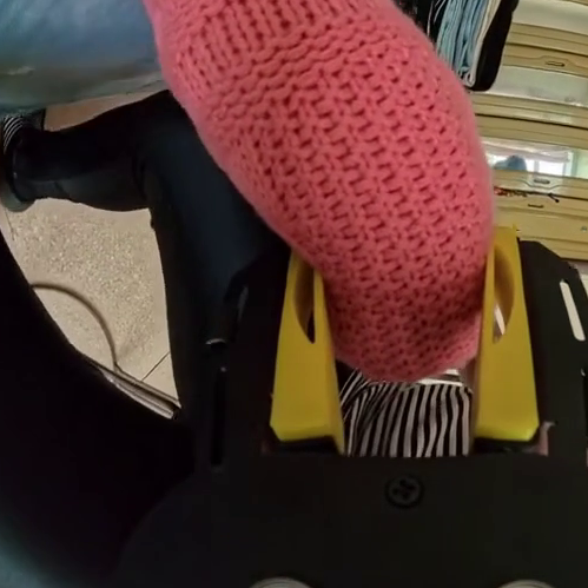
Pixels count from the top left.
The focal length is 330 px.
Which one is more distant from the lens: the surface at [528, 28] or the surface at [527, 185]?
Between the surface at [528, 28] and the surface at [527, 185], the one lying at greater depth is the surface at [527, 185].
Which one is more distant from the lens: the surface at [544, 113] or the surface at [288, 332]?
Between the surface at [544, 113] and the surface at [288, 332], the one lying at greater depth is the surface at [544, 113].
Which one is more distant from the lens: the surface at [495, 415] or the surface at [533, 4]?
Between the surface at [495, 415] and the surface at [533, 4], the one lying at greater depth is the surface at [533, 4].
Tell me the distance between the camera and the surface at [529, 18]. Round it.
The surface at [529, 18] appears at a camera distance of 90 centimeters.
